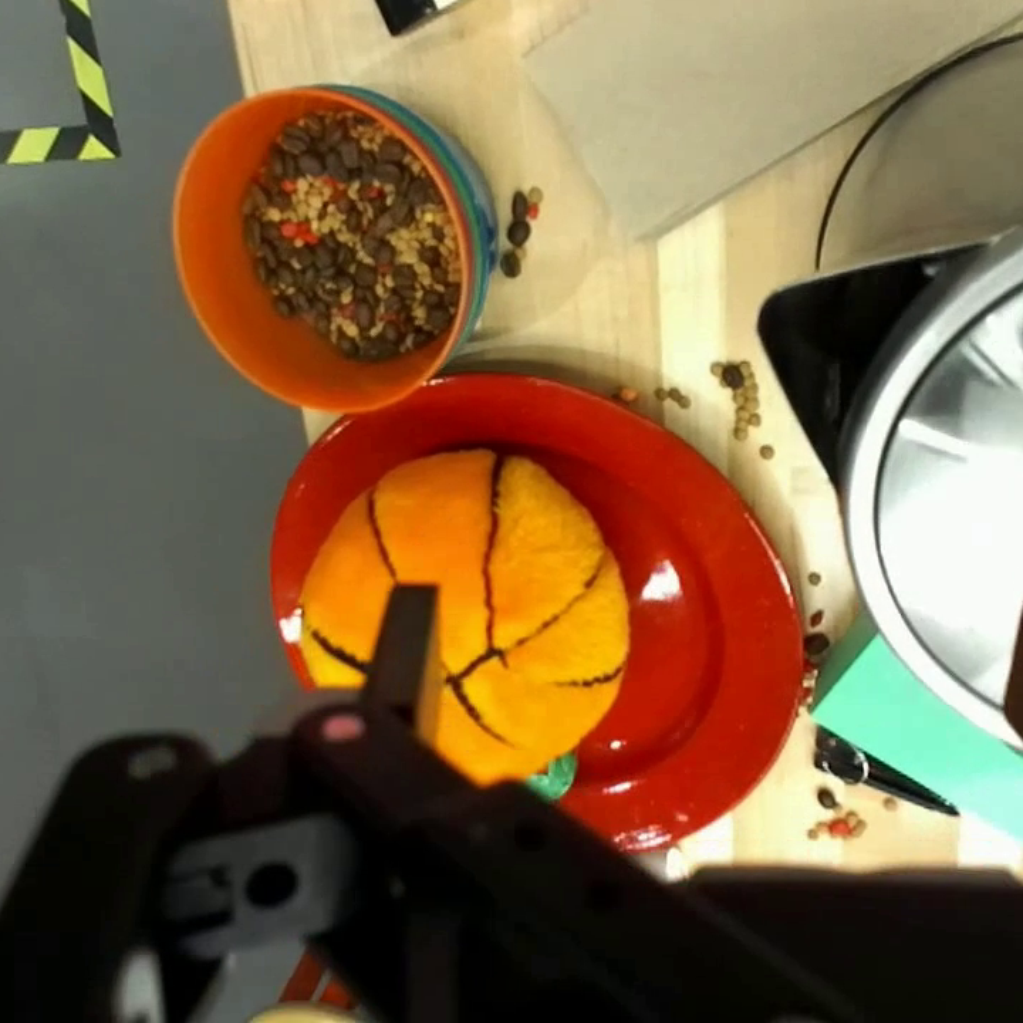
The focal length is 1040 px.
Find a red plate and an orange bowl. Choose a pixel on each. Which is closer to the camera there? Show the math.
Red plate: at (679, 750), depth: about 49.4 cm
Orange bowl: at (269, 343), depth: about 42.7 cm
Compare the depths: 42.7 < 49.4
Closer: orange bowl
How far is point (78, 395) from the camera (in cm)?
175.3
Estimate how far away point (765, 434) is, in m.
0.43
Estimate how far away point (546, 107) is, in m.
0.40
